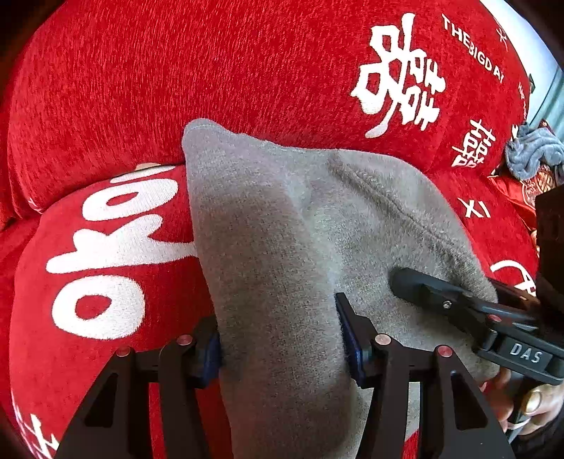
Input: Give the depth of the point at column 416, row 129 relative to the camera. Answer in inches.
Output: about 10.1 in
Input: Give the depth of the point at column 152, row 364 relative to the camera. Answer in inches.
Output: about 2.4 in
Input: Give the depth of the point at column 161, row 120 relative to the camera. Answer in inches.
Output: about 6.7 in
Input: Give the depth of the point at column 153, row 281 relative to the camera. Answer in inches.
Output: about 6.0 in
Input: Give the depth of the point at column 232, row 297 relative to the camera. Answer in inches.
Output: about 3.5 in
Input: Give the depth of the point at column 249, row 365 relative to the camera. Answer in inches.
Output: about 3.0 in
